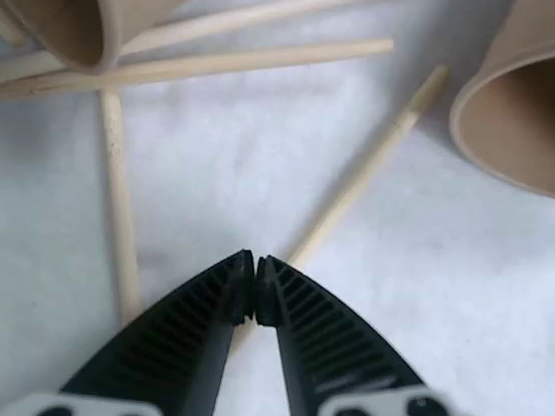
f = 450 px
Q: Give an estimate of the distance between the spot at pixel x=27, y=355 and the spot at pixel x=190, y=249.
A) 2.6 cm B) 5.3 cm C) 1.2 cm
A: B) 5.3 cm
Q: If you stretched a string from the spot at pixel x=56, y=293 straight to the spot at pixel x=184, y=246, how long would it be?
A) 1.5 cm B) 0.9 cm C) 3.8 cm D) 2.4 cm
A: C) 3.8 cm
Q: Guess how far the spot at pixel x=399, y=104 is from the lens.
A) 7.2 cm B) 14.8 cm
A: B) 14.8 cm
